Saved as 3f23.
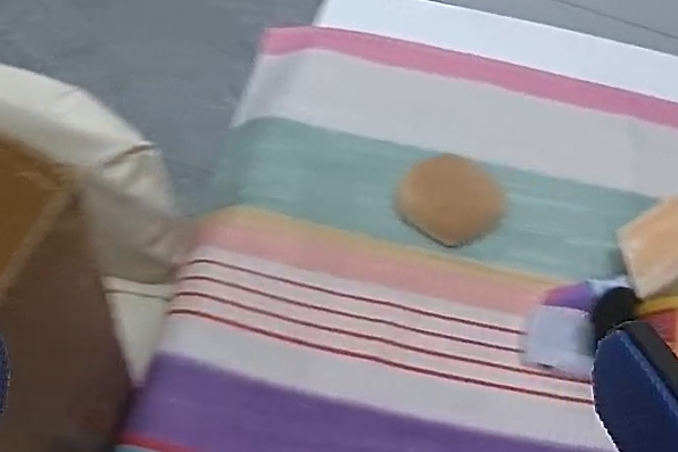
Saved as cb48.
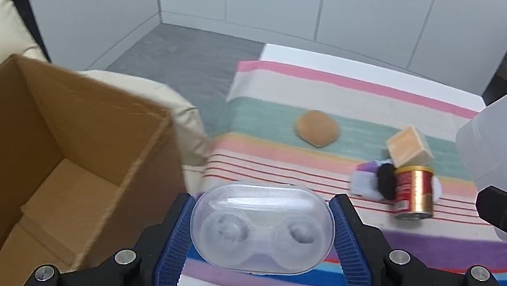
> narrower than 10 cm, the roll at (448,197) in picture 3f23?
Yep
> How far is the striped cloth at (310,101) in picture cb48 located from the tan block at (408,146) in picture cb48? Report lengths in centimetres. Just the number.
18.8
